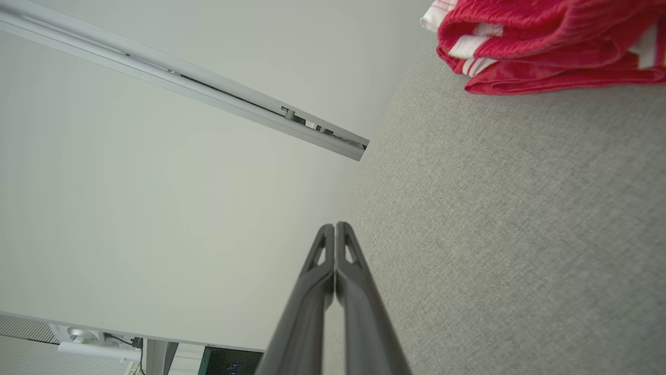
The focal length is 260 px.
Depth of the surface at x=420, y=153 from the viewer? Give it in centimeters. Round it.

About 25 cm

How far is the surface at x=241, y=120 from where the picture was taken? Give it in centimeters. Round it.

About 64 cm

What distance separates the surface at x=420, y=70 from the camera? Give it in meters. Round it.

About 0.31 m

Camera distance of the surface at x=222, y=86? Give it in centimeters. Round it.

About 60 cm

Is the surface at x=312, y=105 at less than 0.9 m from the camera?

Yes

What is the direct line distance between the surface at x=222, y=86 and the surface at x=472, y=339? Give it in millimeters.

About 674 mm

